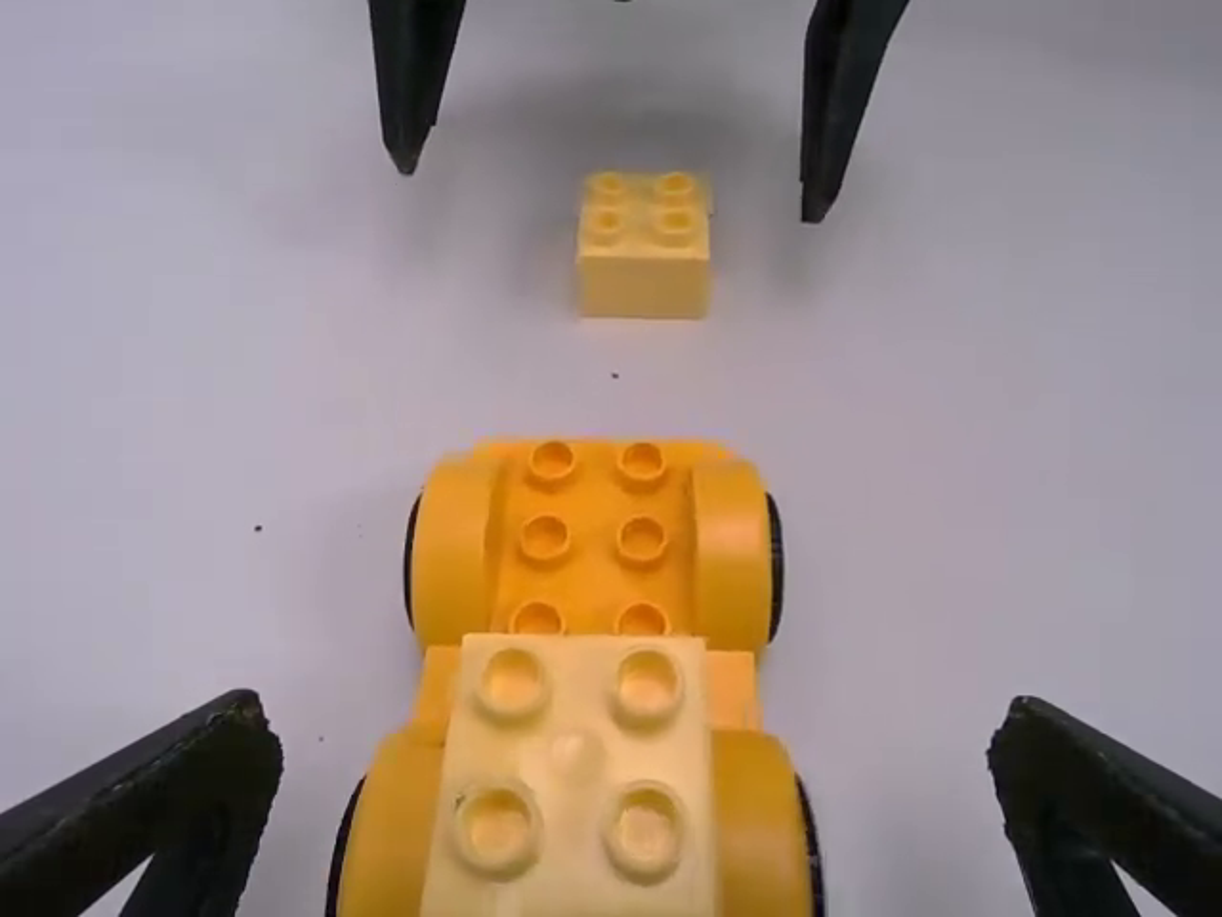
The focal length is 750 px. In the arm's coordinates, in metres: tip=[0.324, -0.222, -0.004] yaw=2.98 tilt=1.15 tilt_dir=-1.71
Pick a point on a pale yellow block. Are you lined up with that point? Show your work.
Pale yellow block: pixel (575, 772)
Spot straight below the gripper: (631, 736)
Offset right in the image: about -0.006 m
Offset up in the image: about -0.007 m
Image right, in the arm's axes = (cos(yaw), sin(yaw)) = (cos(2.98), sin(2.98)) = (-0.987, 0.161)
Image up, in the arm's axes = (-sin(yaw), cos(yaw)) = (-0.161, -0.987)
Move = offset right * image right + offset up * image up = -0.006 * (-0.987, 0.161) + (-0.007) * (-0.161, -0.987) = (0.007, 0.006) m
Target = tip + move = (0.324, -0.222) + (0.007, 0.006) = (0.331, -0.216) m
Length of the move = sqrt(0.007^2 + 0.006^2) = 0.009 m
Lined up (within 0.02 m)? 0.009 < 0.02, so yes
